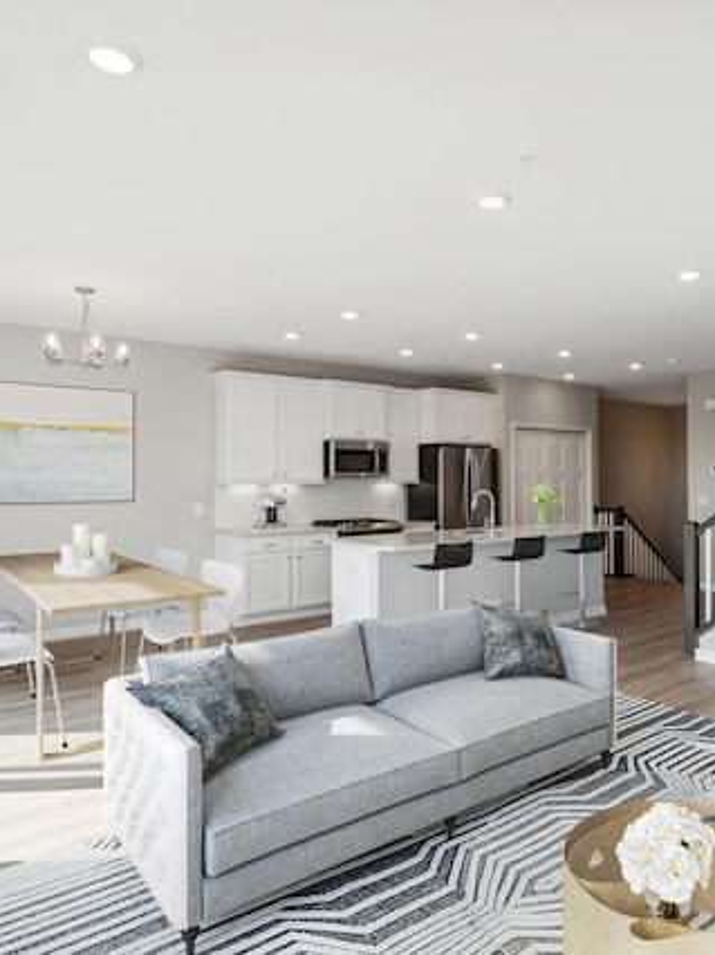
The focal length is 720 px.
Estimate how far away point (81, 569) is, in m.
4.52
